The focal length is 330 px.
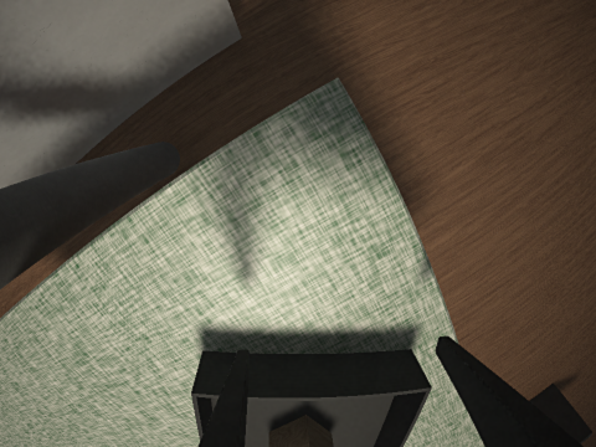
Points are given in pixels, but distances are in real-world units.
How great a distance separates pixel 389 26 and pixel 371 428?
2.725 ft

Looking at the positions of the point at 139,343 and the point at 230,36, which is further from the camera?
the point at 230,36

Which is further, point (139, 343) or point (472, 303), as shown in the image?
point (472, 303)

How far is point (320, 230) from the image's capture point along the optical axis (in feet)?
0.571

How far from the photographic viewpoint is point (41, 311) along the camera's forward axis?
178 mm

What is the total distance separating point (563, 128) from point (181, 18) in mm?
1139

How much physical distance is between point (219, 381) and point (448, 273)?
921 mm

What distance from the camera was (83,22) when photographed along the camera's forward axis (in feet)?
0.819

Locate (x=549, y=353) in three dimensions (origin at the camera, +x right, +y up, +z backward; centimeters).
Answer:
(118.7, -59.0, -113.6)

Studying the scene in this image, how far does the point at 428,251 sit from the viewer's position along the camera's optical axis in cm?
90.2

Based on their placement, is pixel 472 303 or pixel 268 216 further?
pixel 472 303

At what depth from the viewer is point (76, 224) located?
0.322 metres

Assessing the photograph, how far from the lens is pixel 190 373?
20.0cm

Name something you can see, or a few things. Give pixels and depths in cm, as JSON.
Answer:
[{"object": "tray", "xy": [322, 384], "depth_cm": 17.4}]

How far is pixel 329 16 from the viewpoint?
68.8 cm

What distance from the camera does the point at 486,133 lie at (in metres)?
0.807

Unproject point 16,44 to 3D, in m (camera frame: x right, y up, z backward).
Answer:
(-0.259, 0.173, -0.193)

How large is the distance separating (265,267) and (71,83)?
41.0 cm
